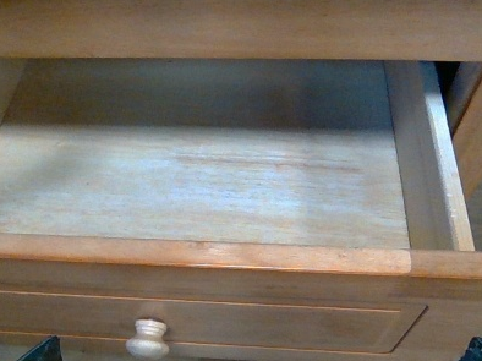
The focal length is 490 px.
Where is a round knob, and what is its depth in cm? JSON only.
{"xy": [146, 344], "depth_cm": 26.6}
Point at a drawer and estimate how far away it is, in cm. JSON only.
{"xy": [268, 208], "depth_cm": 35.9}
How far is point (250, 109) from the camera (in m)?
0.409
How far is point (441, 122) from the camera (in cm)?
30.0
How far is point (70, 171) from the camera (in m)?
0.387
